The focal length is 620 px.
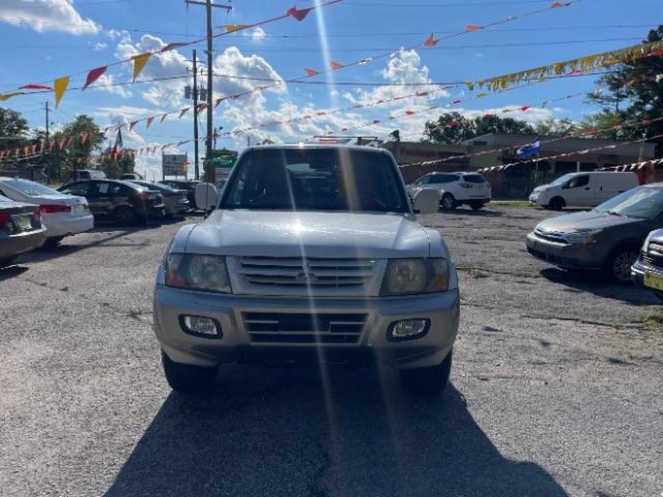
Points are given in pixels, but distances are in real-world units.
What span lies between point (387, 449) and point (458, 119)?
74.7 meters

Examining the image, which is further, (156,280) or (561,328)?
(561,328)

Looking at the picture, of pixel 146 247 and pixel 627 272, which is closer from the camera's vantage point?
pixel 627 272

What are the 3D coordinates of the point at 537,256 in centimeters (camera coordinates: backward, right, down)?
(-972, 324, 12)

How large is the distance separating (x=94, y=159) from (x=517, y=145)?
27.8 meters

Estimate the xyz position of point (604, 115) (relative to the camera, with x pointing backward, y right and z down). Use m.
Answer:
(-64.50, 28.50, -13.86)

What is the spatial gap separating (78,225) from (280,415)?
975 centimetres

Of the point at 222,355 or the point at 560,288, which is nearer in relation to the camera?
the point at 222,355

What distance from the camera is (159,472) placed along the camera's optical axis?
3193mm

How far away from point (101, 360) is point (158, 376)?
66 centimetres

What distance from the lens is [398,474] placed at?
10.6 ft

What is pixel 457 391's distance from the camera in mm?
4516

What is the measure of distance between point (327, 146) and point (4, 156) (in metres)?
29.6

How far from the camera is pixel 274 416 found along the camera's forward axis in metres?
3.96

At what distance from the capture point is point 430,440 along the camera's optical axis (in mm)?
3670

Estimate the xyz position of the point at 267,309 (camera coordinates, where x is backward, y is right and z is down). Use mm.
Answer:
(-3537, -365, 346)

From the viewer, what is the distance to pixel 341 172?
5164 millimetres

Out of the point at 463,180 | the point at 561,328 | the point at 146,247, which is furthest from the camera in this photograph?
the point at 463,180

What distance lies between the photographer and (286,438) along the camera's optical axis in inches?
143

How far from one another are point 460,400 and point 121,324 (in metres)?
3.53

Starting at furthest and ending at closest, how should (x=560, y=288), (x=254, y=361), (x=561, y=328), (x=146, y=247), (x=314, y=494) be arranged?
1. (x=146, y=247)
2. (x=560, y=288)
3. (x=561, y=328)
4. (x=254, y=361)
5. (x=314, y=494)

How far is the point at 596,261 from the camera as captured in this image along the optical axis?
8820 mm

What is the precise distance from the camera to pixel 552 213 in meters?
24.6
